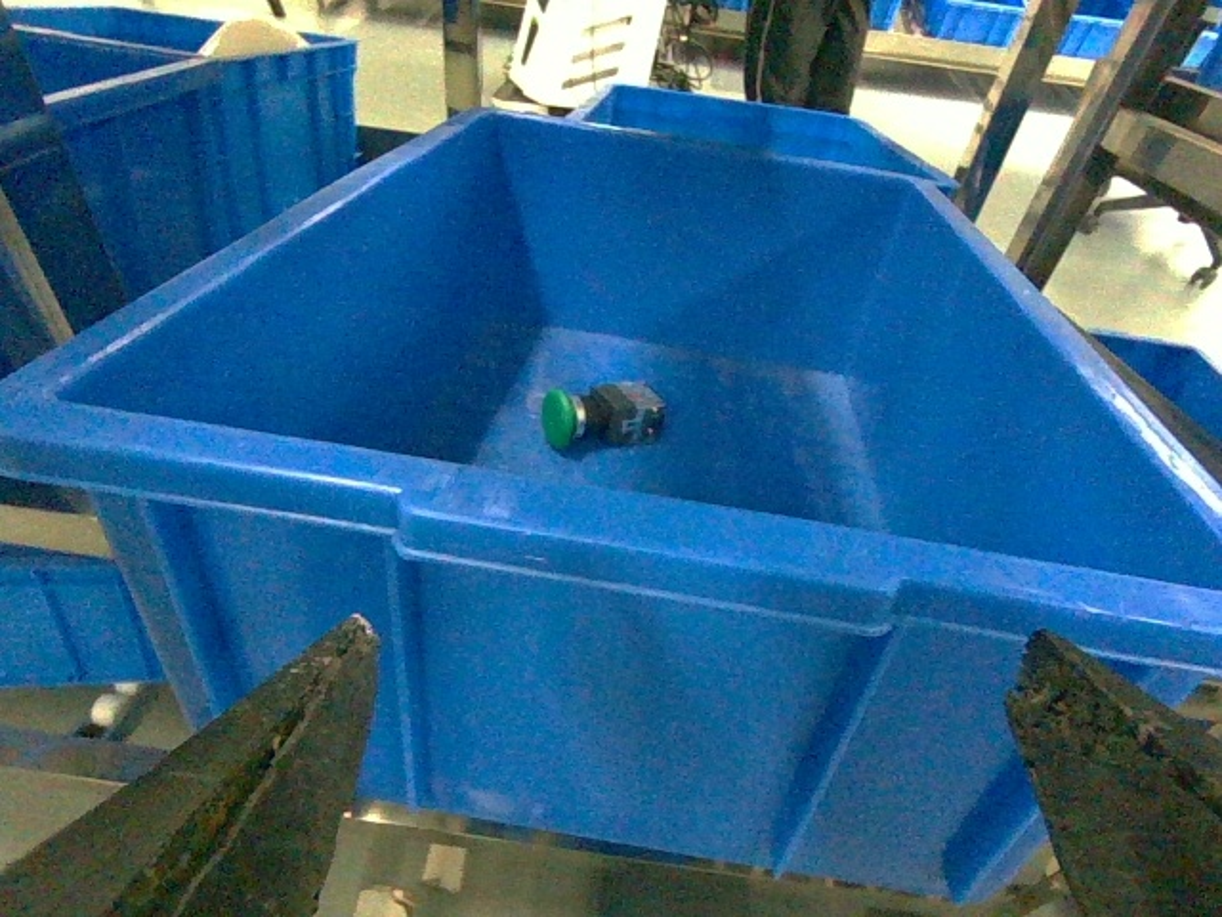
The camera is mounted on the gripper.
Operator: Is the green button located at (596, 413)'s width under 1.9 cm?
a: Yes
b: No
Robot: b
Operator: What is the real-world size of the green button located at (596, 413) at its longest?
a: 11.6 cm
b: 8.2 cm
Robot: b
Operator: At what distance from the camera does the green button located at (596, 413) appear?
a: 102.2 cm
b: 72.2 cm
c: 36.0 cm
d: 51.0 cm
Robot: d
